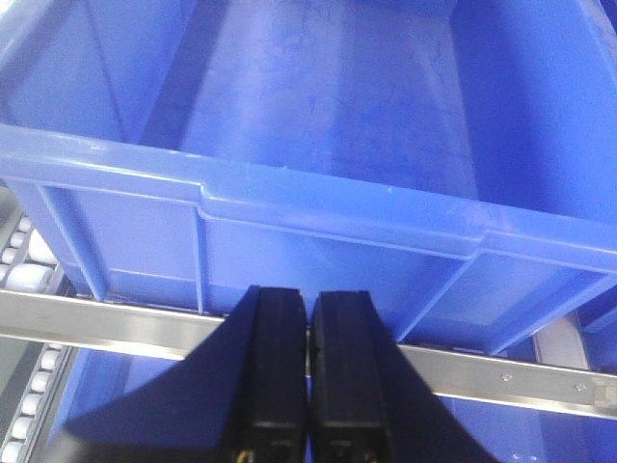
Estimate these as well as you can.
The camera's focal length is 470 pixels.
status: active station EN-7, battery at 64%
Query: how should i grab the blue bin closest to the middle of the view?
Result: grip it firmly by its front rim and keep it level as you pull.
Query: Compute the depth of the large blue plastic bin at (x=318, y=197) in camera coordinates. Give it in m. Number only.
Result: 0.196
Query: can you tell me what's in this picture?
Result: an empty blue plastic bin sits on a metal frame with rows of pale rollers, with part of another blue bin below it and dark gripper fingers at the bottom edge.
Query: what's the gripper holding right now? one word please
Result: nothing
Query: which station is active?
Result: station EN-7
